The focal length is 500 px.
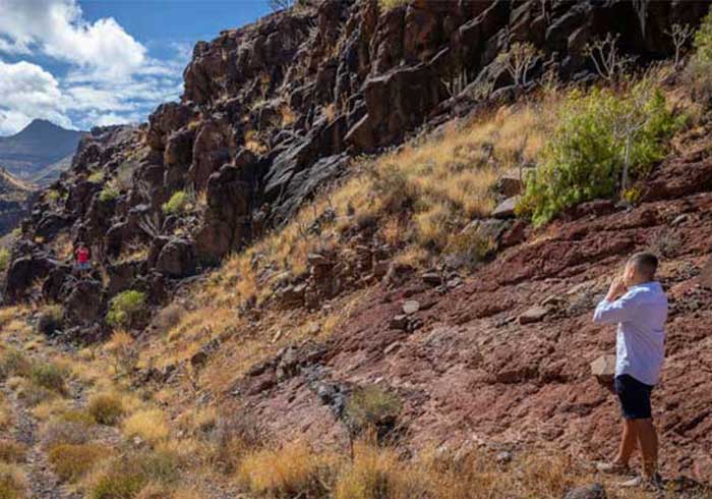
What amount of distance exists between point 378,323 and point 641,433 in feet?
16.1

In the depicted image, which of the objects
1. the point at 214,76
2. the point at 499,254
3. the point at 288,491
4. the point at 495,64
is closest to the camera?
the point at 288,491

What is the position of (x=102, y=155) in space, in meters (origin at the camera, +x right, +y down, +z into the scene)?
(-19.35, -7.17, 38.47)

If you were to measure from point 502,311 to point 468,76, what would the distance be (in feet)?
40.7

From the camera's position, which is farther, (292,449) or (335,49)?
(335,49)

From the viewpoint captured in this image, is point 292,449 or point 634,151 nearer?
point 292,449

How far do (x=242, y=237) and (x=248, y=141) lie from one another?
602 cm

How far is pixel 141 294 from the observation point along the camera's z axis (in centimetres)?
1941

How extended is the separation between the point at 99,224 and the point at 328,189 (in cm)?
1710

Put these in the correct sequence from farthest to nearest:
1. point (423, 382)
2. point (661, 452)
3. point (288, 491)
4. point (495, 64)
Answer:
point (495, 64) → point (423, 382) → point (288, 491) → point (661, 452)

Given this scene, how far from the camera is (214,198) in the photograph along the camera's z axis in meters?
19.7

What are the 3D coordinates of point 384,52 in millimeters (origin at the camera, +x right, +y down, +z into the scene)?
(1084, -7363, 18875)

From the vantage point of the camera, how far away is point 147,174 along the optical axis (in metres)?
25.8

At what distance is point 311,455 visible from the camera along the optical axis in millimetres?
6141

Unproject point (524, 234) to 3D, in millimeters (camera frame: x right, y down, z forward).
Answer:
(2737, -240, 8203)

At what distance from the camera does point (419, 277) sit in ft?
29.8

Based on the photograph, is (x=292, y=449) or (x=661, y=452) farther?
(x=292, y=449)

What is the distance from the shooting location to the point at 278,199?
733 inches

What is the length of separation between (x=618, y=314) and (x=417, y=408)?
2993mm

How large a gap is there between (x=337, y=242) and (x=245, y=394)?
13.5 ft

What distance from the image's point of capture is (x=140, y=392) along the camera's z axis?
12109 millimetres

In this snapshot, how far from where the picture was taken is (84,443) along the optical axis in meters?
8.70

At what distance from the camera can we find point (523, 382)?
18.8 ft
